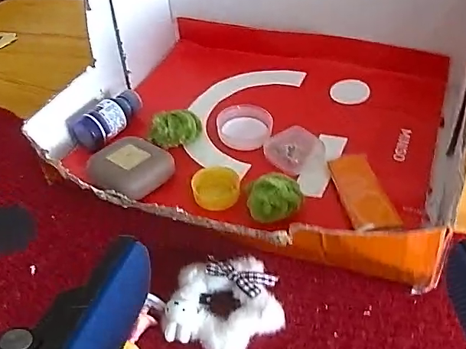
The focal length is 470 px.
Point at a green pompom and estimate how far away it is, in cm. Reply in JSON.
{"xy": [275, 196], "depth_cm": 26.2}
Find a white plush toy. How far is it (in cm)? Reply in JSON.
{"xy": [190, 320], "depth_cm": 21.9}
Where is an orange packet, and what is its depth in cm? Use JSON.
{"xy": [368, 206], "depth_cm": 27.4}
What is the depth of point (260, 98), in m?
0.39
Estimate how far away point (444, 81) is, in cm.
39.0
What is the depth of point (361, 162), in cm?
31.0
